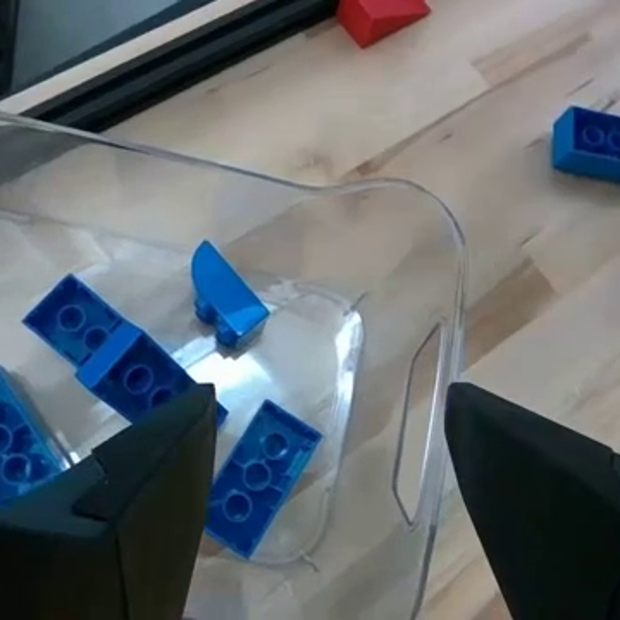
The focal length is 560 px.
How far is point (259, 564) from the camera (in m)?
0.266
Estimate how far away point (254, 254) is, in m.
0.307
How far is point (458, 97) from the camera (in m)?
0.351
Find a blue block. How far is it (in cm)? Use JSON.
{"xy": [605, 143], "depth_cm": 33.1}
